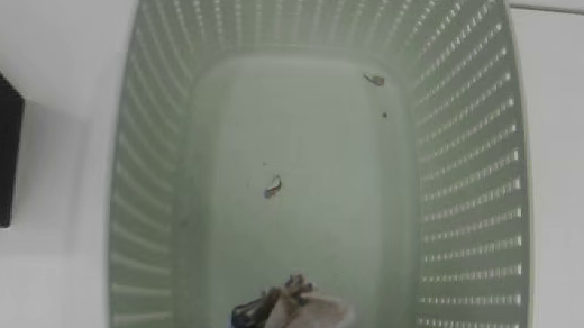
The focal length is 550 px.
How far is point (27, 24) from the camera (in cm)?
31.2
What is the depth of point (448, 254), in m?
0.267
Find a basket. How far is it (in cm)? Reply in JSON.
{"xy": [320, 128], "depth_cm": 30.7}
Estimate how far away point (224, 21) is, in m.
0.290
